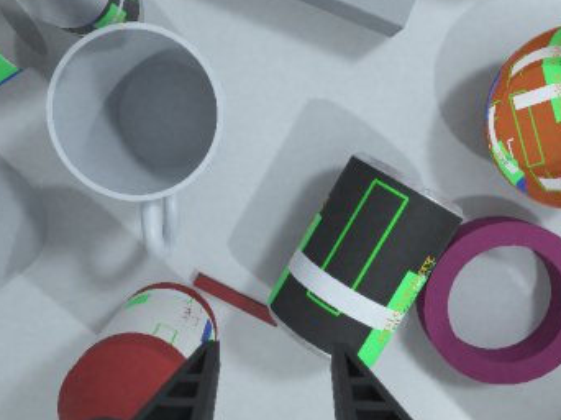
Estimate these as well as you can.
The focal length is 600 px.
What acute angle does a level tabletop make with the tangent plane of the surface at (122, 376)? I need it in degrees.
~57°
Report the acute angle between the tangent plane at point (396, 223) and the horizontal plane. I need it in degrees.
~5°
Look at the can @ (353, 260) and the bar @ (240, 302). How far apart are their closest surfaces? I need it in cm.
~1 cm
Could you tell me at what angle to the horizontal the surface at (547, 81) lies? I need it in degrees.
~0°
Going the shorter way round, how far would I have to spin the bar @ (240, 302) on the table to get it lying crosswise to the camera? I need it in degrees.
~28°
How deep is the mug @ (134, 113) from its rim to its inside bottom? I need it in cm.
~10 cm
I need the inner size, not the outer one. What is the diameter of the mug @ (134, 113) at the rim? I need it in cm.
~8 cm
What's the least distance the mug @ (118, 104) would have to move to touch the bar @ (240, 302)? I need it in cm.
~4 cm
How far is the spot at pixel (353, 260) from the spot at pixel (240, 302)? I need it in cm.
~10 cm
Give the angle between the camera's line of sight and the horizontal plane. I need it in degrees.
~82°
